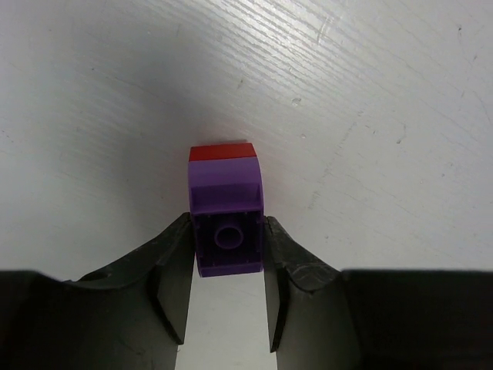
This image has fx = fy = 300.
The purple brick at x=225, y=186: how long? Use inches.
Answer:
2in
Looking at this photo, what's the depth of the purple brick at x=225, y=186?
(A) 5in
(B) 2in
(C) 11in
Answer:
(A) 5in
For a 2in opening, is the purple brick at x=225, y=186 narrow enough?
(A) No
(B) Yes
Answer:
(B) Yes
